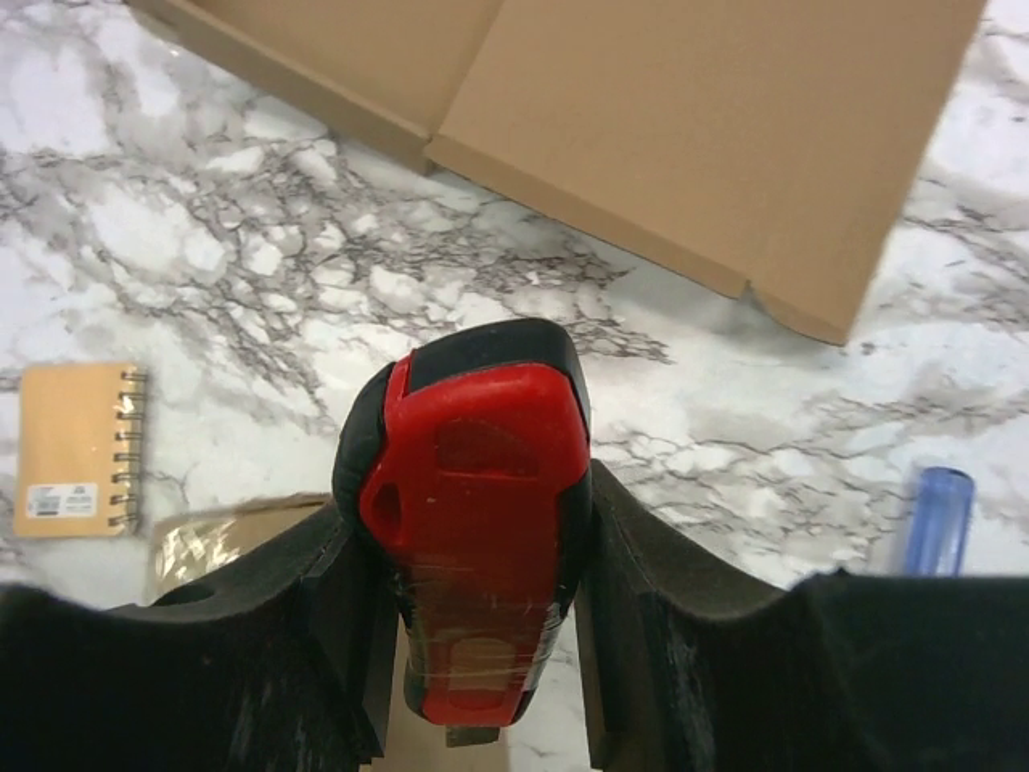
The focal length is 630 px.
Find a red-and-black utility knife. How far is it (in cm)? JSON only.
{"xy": [462, 470], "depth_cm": 8.8}
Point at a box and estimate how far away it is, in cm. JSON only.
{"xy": [737, 143], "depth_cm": 33.6}
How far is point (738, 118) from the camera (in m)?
0.338
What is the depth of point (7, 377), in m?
0.414
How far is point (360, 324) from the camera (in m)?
0.380
